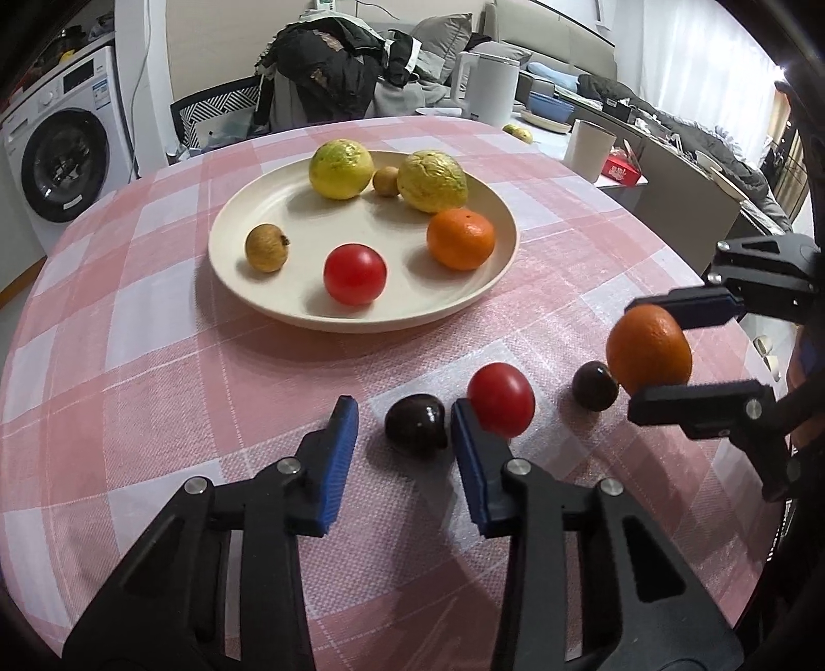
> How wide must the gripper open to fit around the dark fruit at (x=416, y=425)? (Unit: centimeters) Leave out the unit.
2.3
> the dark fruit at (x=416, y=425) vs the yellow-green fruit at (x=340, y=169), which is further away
yellow-green fruit
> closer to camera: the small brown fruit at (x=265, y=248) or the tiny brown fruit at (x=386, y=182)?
small brown fruit
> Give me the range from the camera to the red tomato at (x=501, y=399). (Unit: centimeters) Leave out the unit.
11.2
